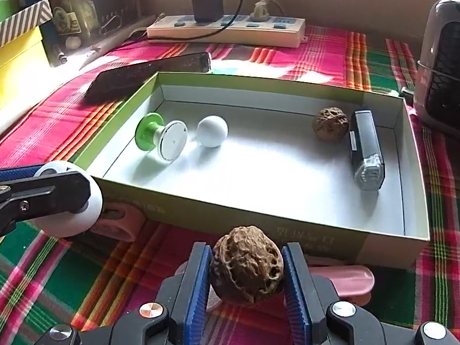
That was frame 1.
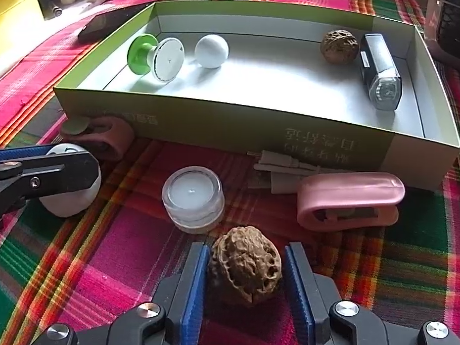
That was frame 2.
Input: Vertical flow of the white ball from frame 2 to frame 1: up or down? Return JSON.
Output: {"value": "down"}
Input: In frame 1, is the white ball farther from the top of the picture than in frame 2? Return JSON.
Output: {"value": "yes"}
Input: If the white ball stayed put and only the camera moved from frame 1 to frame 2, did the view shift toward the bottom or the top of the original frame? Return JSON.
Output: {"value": "the bottom"}
